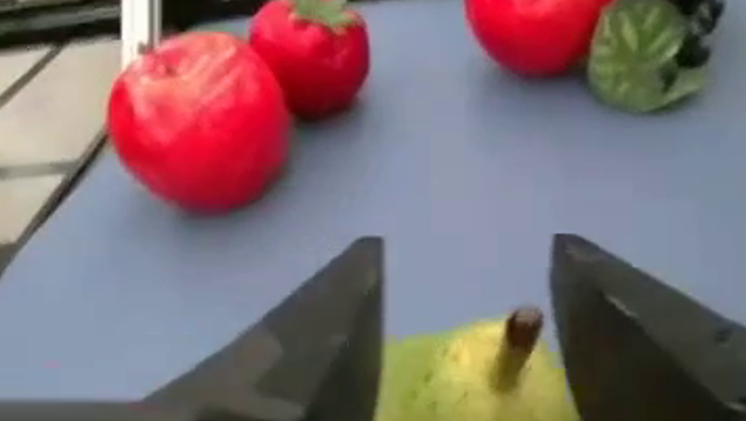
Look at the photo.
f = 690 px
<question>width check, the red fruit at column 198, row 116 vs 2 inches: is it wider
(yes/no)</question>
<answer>Yes</answer>
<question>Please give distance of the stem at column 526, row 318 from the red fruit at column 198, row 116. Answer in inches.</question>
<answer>8.4 inches</answer>
